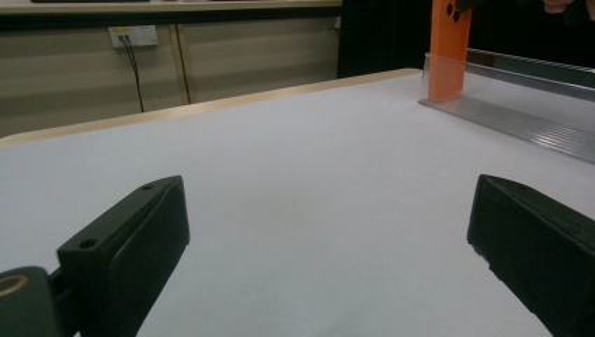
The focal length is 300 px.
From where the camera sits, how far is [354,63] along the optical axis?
4.900 ft

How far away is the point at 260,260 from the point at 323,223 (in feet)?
0.185

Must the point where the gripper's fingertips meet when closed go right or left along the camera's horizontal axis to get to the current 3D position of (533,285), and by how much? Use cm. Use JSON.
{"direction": "right", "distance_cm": 4.4}

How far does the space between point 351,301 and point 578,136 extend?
12.70 inches

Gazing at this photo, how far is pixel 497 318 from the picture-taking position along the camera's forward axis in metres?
0.167

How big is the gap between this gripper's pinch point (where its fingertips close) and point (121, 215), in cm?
6.7

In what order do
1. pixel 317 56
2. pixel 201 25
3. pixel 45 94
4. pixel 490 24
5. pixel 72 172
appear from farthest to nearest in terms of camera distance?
1. pixel 317 56
2. pixel 201 25
3. pixel 45 94
4. pixel 490 24
5. pixel 72 172

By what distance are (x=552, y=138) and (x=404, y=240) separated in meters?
0.257

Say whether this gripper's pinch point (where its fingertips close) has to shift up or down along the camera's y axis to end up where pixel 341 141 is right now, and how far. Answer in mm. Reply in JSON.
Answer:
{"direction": "up", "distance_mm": 37}

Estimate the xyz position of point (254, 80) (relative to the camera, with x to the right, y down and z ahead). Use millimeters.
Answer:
(-224, -466, 1625)

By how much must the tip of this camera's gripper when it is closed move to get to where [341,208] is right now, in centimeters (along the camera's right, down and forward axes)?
(2.5, 2.6, 13.2)

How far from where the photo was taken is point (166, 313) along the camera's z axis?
164 millimetres

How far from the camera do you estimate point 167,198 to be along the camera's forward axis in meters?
0.082

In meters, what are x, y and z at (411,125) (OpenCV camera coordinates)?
(0.148, -0.054, 0.389)

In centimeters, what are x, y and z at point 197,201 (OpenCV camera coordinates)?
(-8.1, 2.7, 24.8)

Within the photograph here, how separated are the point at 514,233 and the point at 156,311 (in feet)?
0.563

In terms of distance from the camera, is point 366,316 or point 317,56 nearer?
point 366,316

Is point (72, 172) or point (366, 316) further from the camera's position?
point (72, 172)

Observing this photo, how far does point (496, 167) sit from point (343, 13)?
123.3 cm

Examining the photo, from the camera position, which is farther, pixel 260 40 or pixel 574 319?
pixel 260 40

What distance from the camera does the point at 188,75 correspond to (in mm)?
1418

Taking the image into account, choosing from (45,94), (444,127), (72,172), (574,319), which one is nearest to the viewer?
(574,319)

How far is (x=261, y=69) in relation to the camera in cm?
162.2

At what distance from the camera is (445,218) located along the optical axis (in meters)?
0.236

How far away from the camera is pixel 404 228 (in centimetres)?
22.6

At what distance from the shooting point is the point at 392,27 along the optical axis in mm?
1373

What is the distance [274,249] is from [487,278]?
0.137 m
